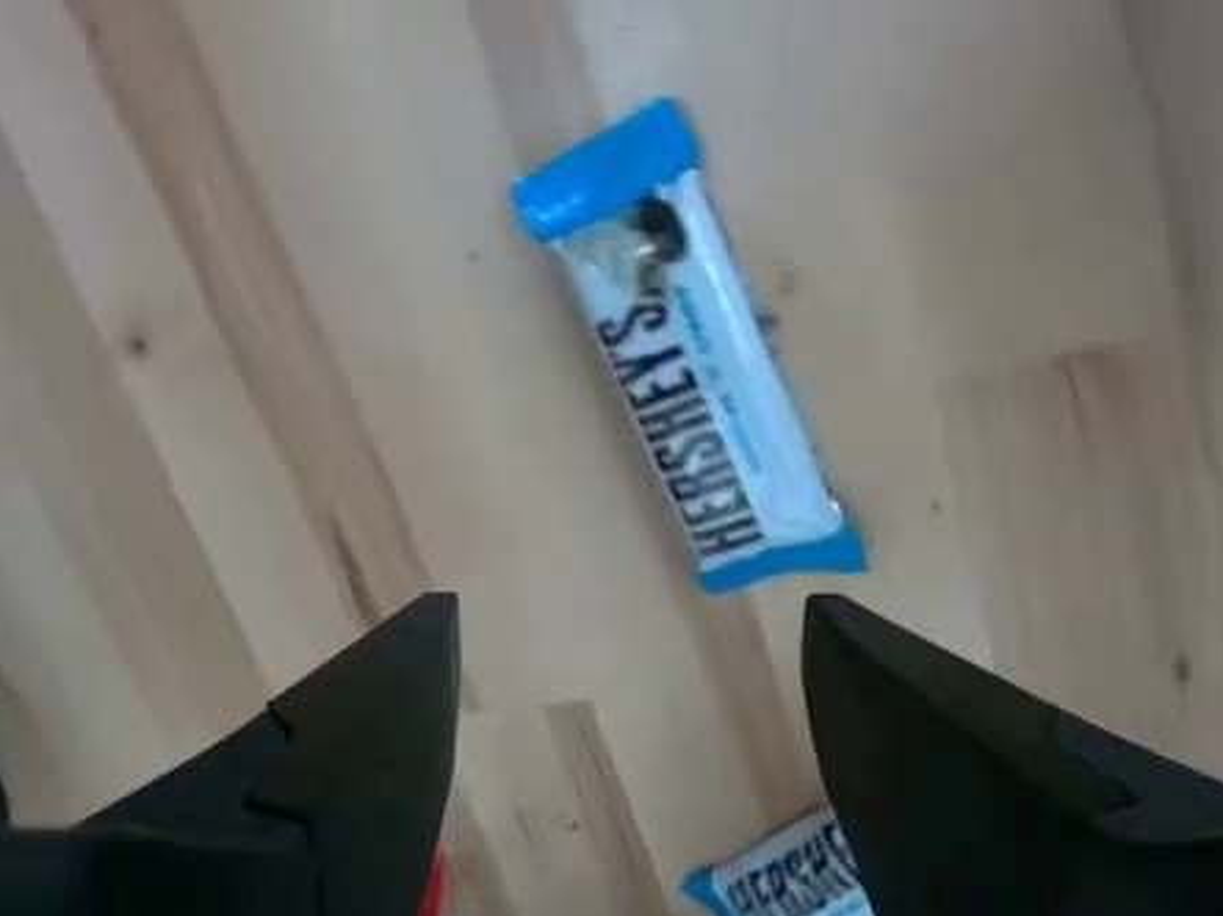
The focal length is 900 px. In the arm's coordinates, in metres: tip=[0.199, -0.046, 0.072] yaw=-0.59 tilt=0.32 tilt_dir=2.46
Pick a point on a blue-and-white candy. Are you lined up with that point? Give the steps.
Blue-and-white candy: at (693, 422)
Where the gripper would land: (738, 475)
Offset right in the image ~ -0.009 m
Offset up in the image ~ 0.010 m
Image right, in the arm's axes = (cos(yaw), sin(yaw)) = (cos(-0.59), sin(-0.59)) = (0.831, -0.556)
Image up, in the arm's axes = (-sin(yaw), cos(yaw)) = (0.556, 0.831)
Move = offset right * image right + offset up * image up = -0.009 * (0.831, -0.556) + 0.010 * (0.556, 0.831) = (-0.002, 0.013) m
Target = tip + move = (0.199, -0.046) + (-0.002, 0.013) = (0.197, -0.033) m
Distance to move = sqrt((-0.002)**2 + 0.013**2) = 0.013 m
Lined up (within 0.02 m)? 0.013 < 0.02, so yes
